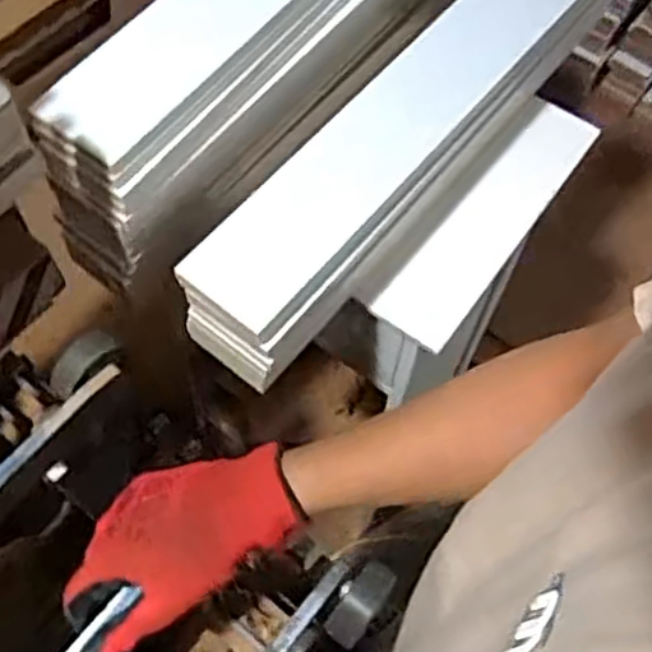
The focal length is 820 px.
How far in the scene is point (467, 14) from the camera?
0.70m

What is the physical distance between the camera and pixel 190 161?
59.9 centimetres

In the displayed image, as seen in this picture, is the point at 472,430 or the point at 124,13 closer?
the point at 472,430

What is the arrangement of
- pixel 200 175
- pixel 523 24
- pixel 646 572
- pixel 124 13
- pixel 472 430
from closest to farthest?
pixel 646 572, pixel 472 430, pixel 200 175, pixel 523 24, pixel 124 13

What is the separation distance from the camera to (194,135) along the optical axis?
586mm

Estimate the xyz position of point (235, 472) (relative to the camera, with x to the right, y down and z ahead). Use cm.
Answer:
(-5.9, 9.4, 53.6)

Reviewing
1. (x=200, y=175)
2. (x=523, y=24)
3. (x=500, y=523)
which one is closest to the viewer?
(x=500, y=523)

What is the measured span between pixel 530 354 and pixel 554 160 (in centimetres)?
34.0

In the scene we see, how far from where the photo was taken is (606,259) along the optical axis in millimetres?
1634

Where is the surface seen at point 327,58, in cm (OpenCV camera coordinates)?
(0.1, -22.4, 67.8)

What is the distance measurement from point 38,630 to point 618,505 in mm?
707

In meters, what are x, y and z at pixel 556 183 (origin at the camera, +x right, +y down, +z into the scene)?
(0.216, -0.134, 0.777)

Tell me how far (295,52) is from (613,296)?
1.13 meters

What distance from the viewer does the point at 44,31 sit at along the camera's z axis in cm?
151.3

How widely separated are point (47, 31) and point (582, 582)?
1535 millimetres

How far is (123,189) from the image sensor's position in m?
0.55

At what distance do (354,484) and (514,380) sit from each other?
117mm

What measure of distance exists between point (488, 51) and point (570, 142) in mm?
136

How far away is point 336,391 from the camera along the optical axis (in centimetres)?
121.5

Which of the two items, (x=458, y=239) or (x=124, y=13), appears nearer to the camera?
(x=458, y=239)

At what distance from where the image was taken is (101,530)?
53.1cm

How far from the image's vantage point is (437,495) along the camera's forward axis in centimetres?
51.3

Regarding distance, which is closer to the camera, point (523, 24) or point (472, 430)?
point (472, 430)
